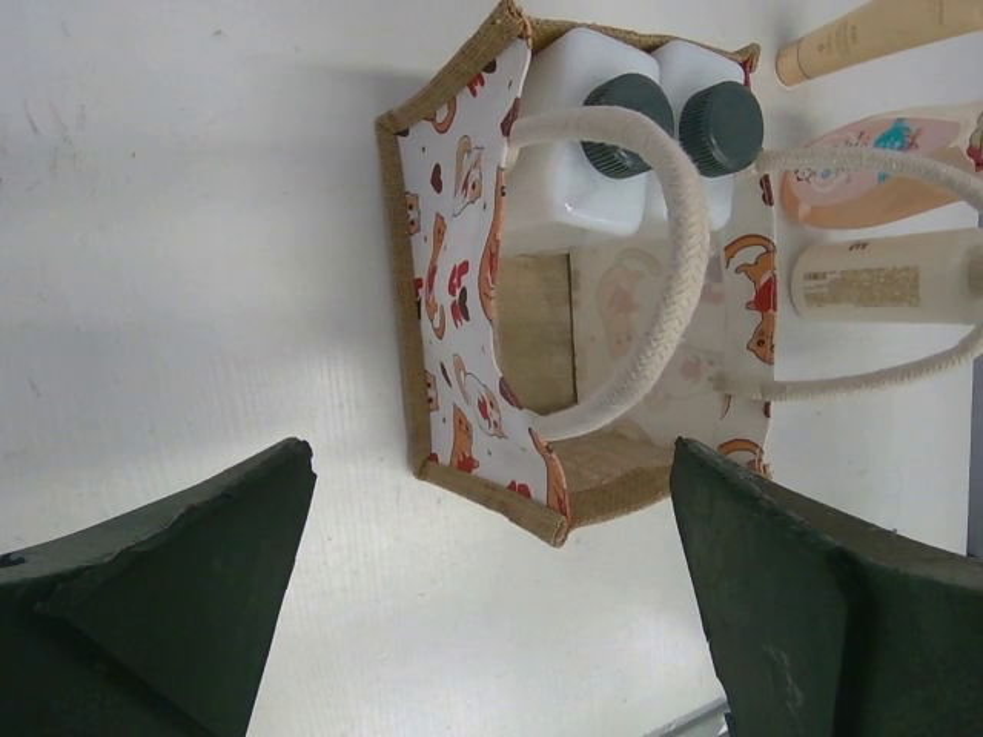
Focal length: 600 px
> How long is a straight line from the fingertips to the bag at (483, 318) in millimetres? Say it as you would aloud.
One hundred two millimetres
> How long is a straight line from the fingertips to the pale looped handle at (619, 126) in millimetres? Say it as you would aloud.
Ninety-five millimetres
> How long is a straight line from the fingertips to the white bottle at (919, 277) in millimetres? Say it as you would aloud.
Four hundred twenty-one millimetres
